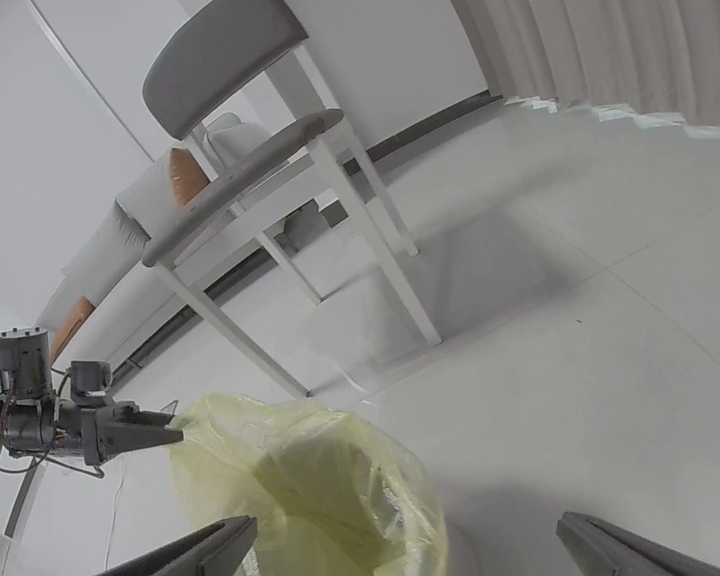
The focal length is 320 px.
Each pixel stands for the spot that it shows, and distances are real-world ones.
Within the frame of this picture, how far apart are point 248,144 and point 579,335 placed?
55.44 inches

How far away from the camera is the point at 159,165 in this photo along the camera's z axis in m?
1.69

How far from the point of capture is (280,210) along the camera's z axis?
48.2 centimetres

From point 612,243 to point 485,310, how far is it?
1.008 ft

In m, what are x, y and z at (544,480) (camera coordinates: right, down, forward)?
(0.233, 0.235, 0.321)

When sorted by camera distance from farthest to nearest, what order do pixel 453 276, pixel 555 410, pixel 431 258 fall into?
pixel 431 258 → pixel 453 276 → pixel 555 410

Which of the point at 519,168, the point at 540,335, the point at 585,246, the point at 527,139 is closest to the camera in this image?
the point at 540,335

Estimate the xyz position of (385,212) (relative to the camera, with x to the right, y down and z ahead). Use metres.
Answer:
(0.095, -0.301, 1.300)

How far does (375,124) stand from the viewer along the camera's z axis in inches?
78.68

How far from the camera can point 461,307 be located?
65.5cm

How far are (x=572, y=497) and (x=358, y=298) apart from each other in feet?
2.32

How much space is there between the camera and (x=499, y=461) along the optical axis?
0.38 m

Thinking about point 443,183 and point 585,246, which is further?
point 443,183

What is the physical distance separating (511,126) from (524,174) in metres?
0.62

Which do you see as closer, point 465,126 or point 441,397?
point 441,397

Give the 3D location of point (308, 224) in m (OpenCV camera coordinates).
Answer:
(-0.277, -0.344, 1.777)

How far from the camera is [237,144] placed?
1311 mm

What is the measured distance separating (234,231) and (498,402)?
0.48 meters

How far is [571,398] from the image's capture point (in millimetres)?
382

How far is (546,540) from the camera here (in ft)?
0.87

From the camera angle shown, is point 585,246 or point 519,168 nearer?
point 585,246

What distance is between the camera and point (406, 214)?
3.850ft

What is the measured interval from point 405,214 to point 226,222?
2.622 ft
